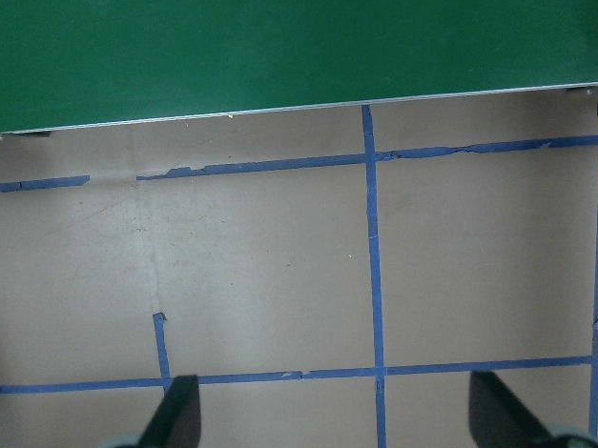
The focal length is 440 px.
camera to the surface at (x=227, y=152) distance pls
18.5 inches

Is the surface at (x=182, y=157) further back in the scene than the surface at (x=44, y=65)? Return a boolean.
true

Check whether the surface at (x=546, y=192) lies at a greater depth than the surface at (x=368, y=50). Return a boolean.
true

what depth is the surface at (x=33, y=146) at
18.8 inches

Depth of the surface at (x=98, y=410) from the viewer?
20.8 inches

